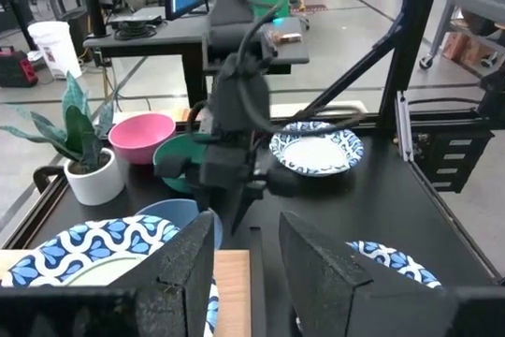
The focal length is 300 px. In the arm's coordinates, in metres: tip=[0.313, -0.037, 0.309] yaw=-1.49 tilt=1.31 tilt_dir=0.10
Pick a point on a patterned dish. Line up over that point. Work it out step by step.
Patterned dish: pixel (97, 241)
Where the gripper would land: below the image
Error right in the image ~ -0.136 m
Error up in the image ~ 0.120 m
Image right, in the arm's axes = (cos(yaw), sin(yaw)) = (cos(-1.49), sin(-1.49)) = (0.081, -0.997)
Image up, in the arm's axes = (-sin(yaw), cos(yaw)) = (0.997, 0.081)
Move = error right * image right + error up * image up = -0.136 * (0.081, -0.997) + 0.120 * (0.997, 0.081) = (0.109, 0.145) m
Target = tip + move = (0.313, -0.037) + (0.109, 0.145) = (0.422, 0.108) m
Distance to move = sqrt(0.109**2 + 0.145**2) = 0.181 m
Lined up before moving (within 0.02 m)? 0.181 >= 0.02, so no
